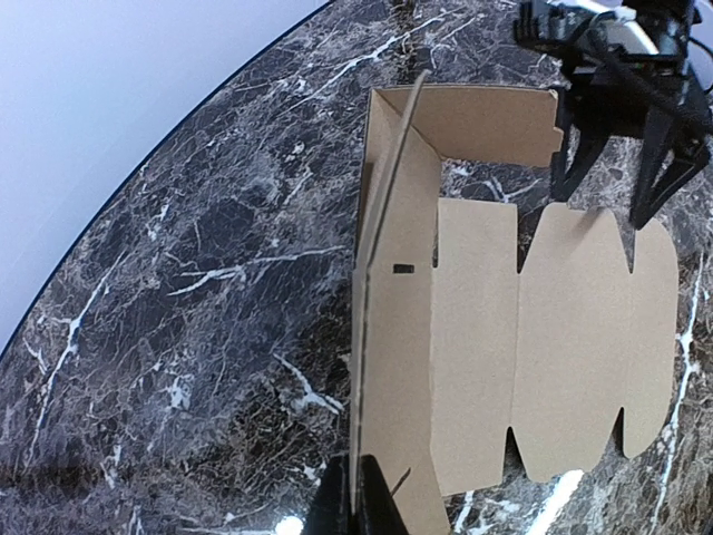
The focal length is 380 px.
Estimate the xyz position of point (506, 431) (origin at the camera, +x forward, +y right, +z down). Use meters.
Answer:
(0.232, 0.110, 0.112)

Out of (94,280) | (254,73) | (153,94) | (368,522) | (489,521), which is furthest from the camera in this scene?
(254,73)

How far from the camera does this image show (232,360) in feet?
0.99

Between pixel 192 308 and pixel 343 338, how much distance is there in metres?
0.14

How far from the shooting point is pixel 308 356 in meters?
0.29

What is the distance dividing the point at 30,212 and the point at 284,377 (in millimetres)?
356

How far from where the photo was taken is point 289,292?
317 mm

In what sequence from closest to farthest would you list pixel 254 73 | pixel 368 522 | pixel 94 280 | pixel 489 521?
pixel 368 522 → pixel 489 521 → pixel 94 280 → pixel 254 73

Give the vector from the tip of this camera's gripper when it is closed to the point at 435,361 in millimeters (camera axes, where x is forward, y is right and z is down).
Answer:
(125, 49, 0)

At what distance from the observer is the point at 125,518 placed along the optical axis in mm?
254

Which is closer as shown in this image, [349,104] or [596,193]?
[596,193]

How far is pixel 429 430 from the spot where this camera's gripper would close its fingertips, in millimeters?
136

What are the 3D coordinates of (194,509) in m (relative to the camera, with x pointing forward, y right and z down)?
(0.253, -0.125, 0.197)

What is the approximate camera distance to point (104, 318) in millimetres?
336

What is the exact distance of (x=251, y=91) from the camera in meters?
0.43

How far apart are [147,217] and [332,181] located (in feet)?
0.68

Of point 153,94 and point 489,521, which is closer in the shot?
point 489,521

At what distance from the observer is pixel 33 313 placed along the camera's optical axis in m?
0.36

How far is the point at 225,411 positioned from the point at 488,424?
20.0cm

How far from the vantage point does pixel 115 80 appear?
34.8 cm

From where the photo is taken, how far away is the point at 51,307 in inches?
13.93

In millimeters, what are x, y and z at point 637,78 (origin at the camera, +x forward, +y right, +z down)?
(156, 167, -109)

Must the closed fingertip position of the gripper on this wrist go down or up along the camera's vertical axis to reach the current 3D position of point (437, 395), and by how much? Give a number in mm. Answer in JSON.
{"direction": "down", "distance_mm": 22}

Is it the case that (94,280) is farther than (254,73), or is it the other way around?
(254,73)

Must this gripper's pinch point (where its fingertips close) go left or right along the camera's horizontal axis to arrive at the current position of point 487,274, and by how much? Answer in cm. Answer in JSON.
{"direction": "right", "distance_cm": 8.6}

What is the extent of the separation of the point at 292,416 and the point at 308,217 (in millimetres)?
172

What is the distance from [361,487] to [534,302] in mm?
208
